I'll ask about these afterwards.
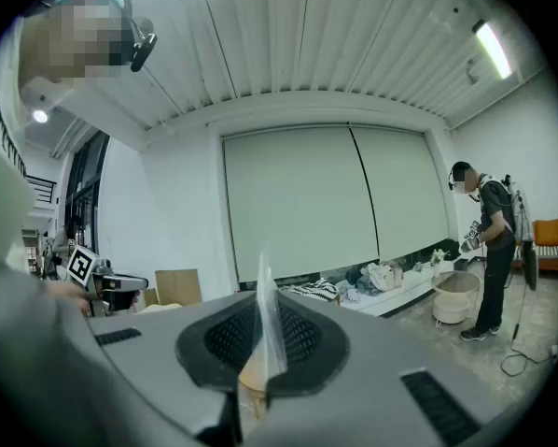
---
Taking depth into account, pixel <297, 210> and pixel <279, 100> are 1.36 meters apart.
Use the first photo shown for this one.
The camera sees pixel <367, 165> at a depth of 1.66 meters.
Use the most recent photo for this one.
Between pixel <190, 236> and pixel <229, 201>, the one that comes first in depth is pixel <190, 236>.
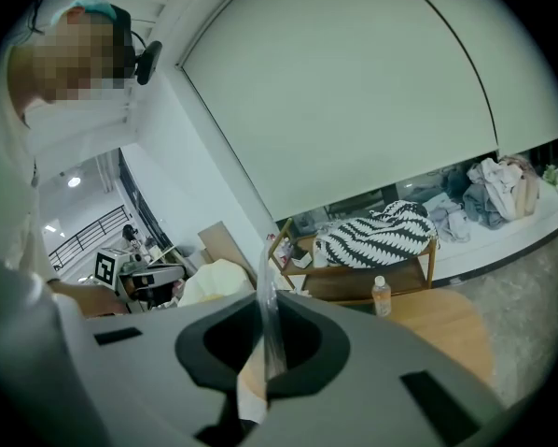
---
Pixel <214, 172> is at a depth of 0.97 meters.
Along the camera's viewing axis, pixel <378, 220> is 0.56 meters out.
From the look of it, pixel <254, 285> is 1.45 meters from the camera.
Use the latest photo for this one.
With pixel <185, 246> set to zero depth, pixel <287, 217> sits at -0.92 meters.
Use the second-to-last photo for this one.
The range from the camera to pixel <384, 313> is 1.35 meters.
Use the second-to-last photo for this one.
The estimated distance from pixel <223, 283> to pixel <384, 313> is 1.94 meters.
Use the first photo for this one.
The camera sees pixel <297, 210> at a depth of 1.61 meters.
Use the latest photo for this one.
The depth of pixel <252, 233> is 1.14 meters.
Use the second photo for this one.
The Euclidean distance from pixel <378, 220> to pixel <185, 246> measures 2.56 meters.
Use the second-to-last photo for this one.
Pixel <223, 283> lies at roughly 1.33 meters from the camera.
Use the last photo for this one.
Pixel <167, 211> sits 1.81 meters from the camera.
